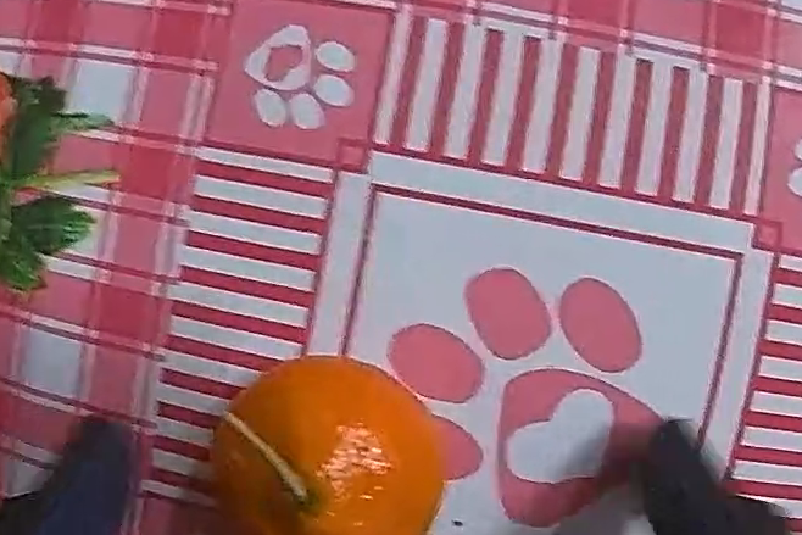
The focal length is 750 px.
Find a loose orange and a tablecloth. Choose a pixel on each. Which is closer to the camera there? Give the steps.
Loose orange: at (326, 469), depth ≈ 9.5 cm
Tablecloth: at (497, 71), depth ≈ 12.4 cm
Compare the depths: 9.5 < 12.4
Answer: loose orange
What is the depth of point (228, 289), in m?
0.127
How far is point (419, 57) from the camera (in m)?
0.125
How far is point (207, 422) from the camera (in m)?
0.127
